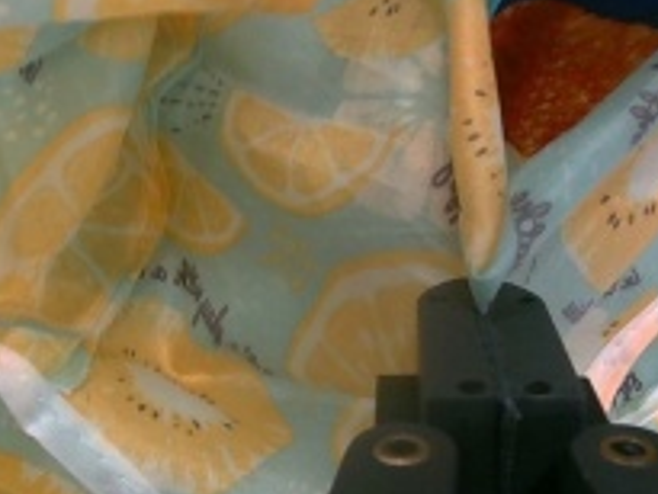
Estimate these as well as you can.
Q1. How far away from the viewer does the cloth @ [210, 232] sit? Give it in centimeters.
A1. Approx. 13.0 centimetres.

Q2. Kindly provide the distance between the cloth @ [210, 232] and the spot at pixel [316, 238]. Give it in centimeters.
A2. Approx. 2.2 centimetres.

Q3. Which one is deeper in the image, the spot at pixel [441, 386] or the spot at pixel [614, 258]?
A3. The spot at pixel [614, 258].

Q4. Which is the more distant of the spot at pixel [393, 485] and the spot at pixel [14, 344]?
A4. The spot at pixel [14, 344].

